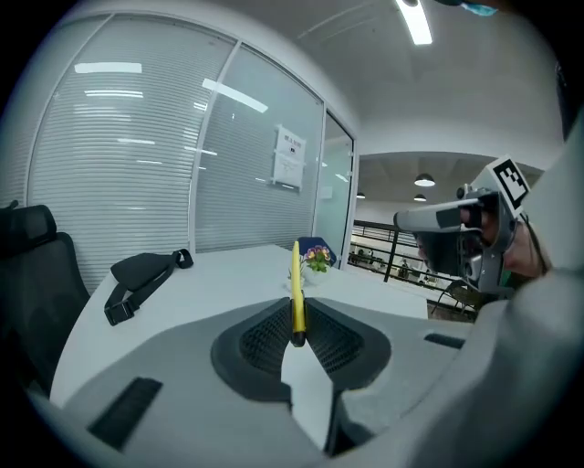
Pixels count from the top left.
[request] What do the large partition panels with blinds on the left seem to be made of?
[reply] They seem to be made of glass.
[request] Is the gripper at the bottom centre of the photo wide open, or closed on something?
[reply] It is closed on a slim yellow object.
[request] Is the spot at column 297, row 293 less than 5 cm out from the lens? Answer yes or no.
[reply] No.
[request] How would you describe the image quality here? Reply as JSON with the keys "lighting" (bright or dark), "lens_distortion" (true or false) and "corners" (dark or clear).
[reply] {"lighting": "bright", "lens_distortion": true, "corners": "dark"}
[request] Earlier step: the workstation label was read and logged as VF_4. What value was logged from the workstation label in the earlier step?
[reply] The logged value was VF_4.
